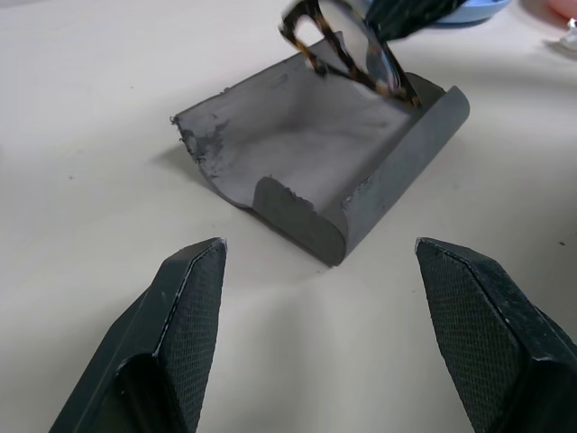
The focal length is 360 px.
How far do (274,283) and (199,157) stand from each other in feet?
0.288

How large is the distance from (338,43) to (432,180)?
95mm

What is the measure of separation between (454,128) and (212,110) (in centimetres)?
15.1

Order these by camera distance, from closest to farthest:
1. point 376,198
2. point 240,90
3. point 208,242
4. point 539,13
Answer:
point 208,242 → point 376,198 → point 240,90 → point 539,13

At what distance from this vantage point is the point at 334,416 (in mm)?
121

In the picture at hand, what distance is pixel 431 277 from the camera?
0.309 ft

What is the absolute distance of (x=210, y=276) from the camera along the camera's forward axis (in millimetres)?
88

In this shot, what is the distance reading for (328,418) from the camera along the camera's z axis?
12.1cm

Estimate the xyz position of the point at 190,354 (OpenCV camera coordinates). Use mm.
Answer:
(-20, 27, 70)

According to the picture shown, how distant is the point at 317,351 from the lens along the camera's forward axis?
0.452ft

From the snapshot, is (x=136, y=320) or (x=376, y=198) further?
(x=376, y=198)

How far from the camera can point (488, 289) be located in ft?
0.228

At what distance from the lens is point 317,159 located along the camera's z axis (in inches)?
8.67

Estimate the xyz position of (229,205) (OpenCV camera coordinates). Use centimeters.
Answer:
(-3.2, -0.7, 19.2)

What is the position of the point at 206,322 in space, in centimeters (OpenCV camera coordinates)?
(-1.9, 2.4, 8.1)

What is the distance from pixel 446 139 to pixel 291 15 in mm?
118

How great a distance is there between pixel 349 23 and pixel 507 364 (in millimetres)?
158

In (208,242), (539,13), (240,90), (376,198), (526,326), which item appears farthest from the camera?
(539,13)

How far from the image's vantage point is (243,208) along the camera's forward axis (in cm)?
19.1

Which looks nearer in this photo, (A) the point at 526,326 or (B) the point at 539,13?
(A) the point at 526,326

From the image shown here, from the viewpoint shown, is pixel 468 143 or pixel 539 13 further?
pixel 539 13

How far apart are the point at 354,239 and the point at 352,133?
0.104 meters

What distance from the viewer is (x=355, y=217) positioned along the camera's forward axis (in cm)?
15.5
